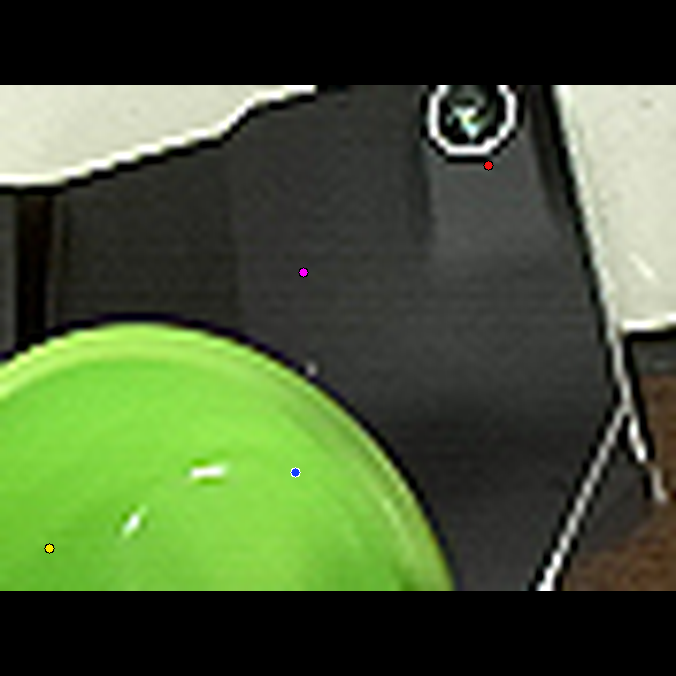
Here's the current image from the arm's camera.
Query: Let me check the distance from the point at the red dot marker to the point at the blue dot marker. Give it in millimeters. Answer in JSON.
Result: {"result_mm": 328}
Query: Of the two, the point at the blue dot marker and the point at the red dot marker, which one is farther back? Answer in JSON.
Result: {"result": "point at the red dot marker"}
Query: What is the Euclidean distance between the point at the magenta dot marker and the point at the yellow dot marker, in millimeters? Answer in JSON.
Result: {"result_mm": 321}
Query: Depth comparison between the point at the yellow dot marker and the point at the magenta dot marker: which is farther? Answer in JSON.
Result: {"result": "point at the magenta dot marker"}
